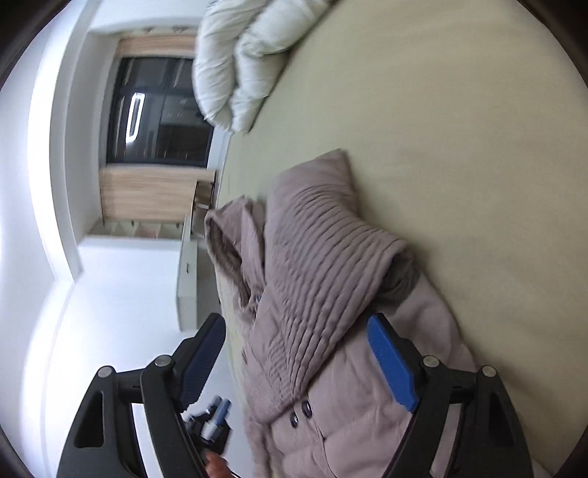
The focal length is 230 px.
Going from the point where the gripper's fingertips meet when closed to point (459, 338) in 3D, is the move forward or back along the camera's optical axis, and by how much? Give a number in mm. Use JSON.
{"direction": "back", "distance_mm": 27}

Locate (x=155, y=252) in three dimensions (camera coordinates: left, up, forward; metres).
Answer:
(1.623, 0.026, 2.284)

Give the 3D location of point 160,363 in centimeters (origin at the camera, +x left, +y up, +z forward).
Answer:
(5.1, -4.1, 6.7)

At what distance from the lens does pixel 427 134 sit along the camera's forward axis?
0.135 metres

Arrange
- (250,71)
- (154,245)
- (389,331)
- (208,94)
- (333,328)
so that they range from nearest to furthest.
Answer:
(389,331)
(333,328)
(250,71)
(208,94)
(154,245)

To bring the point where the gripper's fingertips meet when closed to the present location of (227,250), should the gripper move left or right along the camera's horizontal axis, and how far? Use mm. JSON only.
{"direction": "left", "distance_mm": 183}

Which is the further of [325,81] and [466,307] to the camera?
[325,81]

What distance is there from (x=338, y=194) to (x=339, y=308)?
0.352 feet

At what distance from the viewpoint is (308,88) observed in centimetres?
35.1

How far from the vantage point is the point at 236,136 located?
3.583 feet

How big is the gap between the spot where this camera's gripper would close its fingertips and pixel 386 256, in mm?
66

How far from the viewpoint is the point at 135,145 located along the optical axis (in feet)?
7.300

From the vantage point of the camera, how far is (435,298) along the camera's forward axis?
0.118 meters

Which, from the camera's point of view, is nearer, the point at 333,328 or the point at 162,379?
the point at 162,379

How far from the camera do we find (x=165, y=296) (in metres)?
2.255

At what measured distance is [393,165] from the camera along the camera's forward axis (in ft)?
0.563

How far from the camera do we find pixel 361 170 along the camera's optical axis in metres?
0.212

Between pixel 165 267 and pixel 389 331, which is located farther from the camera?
pixel 165 267

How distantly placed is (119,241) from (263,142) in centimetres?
255.8

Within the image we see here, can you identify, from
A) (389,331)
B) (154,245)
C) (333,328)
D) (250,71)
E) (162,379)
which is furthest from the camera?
(154,245)

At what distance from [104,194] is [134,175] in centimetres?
56.7

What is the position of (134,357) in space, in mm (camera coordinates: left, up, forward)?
(1503, -970, 1572)

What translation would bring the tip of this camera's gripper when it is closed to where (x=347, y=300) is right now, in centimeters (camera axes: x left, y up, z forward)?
(-3.4, 0.6, 1.9)

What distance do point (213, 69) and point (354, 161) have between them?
62.9 centimetres

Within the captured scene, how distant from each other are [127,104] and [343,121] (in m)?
3.261

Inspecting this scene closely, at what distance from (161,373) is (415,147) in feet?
0.689

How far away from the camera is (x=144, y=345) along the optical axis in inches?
67.60
